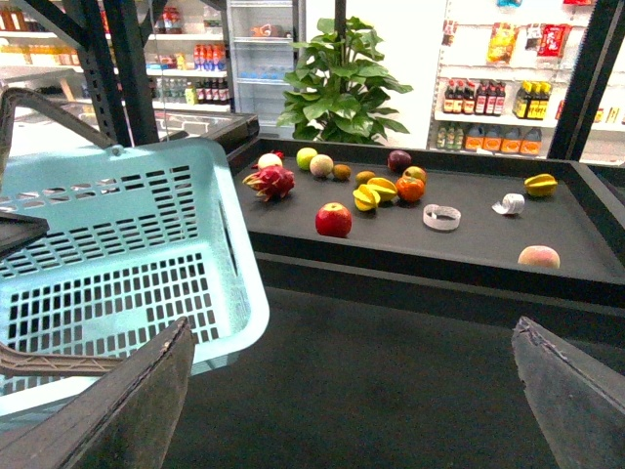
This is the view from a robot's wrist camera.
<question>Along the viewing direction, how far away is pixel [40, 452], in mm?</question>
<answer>It's roughly 59mm from the lens.</answer>
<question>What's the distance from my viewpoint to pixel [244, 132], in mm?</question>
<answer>I'd say 1505mm.</answer>
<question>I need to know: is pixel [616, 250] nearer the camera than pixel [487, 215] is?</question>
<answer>Yes</answer>
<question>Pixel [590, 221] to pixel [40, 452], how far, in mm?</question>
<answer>The distance is about 1301mm.</answer>
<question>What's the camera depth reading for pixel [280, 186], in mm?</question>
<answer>Depth: 1205mm.</answer>
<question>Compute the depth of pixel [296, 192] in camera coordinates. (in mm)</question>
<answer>Around 1260mm.</answer>
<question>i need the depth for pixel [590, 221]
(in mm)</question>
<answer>Somewhere near 1071mm.</answer>
